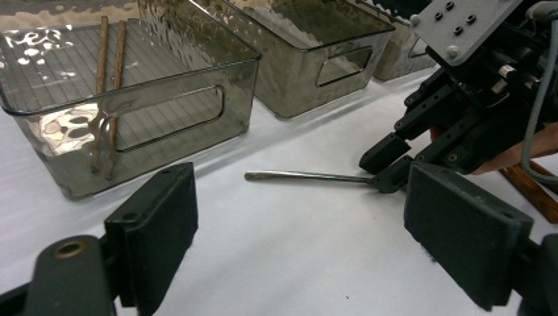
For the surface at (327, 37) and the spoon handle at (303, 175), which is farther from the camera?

surface at (327, 37)

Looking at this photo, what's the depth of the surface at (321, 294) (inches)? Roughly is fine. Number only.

7

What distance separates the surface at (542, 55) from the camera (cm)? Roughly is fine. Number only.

15

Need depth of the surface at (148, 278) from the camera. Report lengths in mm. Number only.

66

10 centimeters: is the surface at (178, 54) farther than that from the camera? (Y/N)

Y

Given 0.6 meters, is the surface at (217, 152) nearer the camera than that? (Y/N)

Y

